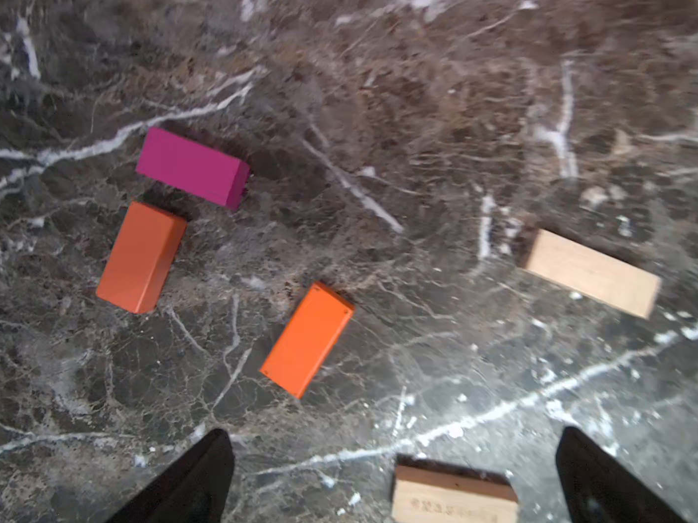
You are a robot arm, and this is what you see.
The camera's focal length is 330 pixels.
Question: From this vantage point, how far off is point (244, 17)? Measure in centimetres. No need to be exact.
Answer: Somewhere near 23 centimetres.

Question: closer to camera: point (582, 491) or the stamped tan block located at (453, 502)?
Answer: Point (582, 491) is nearer the lens.

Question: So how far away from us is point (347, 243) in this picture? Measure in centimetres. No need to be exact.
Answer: Looks like 22 centimetres.

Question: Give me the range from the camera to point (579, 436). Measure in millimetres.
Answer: I'd estimate 80 millimetres.

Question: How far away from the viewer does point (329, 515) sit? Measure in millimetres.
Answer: It's 221 millimetres away.

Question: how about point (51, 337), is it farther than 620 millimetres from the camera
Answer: no

